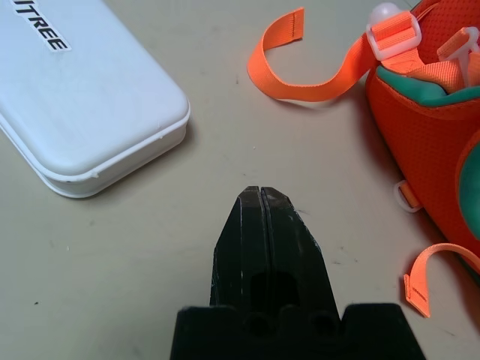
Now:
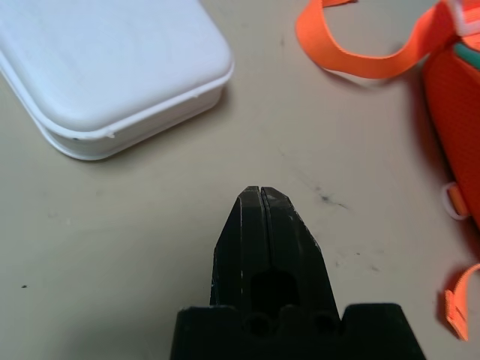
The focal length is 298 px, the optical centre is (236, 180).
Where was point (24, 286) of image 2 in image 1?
[36, 303]
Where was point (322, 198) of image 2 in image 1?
hidden
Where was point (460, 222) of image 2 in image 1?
[414, 214]
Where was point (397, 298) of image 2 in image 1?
[360, 288]
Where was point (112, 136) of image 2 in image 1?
[96, 176]
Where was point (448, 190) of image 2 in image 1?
[400, 188]
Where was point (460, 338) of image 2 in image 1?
[423, 316]
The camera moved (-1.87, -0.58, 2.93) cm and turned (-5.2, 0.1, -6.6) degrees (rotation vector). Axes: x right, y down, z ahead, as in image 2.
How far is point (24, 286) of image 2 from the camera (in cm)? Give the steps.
Same point in image 1: (36, 303)
Lens distortion: small
Without the rotation = (36, 303) rotated by (5.2, -0.1, 6.6) degrees = (30, 250)
Shift in y = 250 − 286 = -36 px
Pixels from centre = 250 − 180 = 70 px
Depth = (focal length × move down − pixels from centre × move ahead) ÷ shift = (298 × (-0.58) − 70 × 2.93) ÷ (-36) = (-172.84 − 205.1) ÷ (-36) = -377.94 ÷ (-36) = 10.5 cm
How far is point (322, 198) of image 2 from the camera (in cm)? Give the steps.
Same point in image 1: hidden, so can't triangulate
Depth ≈ 16.4 cm
